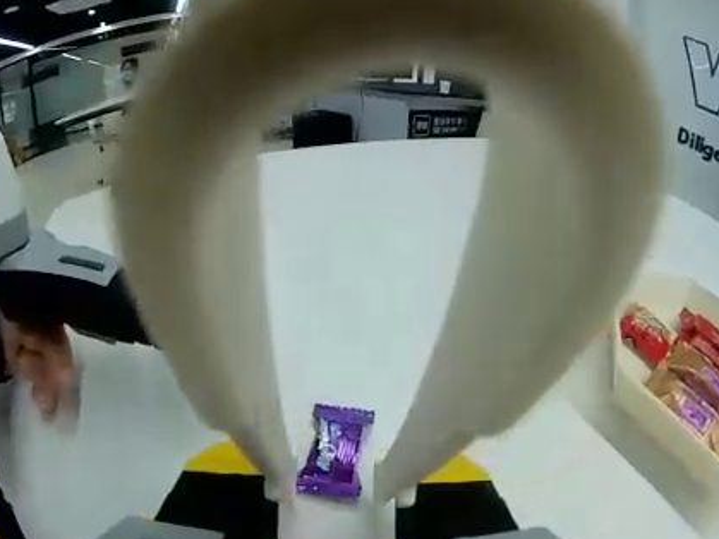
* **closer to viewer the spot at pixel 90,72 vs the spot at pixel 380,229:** The spot at pixel 380,229
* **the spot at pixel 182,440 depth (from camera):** 13.8 cm
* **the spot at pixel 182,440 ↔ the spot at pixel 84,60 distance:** 529.8 cm
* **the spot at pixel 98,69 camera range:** 318.7 cm
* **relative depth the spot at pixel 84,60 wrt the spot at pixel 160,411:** 292.8 cm
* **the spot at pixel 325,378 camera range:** 17.9 cm
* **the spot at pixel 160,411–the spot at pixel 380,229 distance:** 24.2 cm
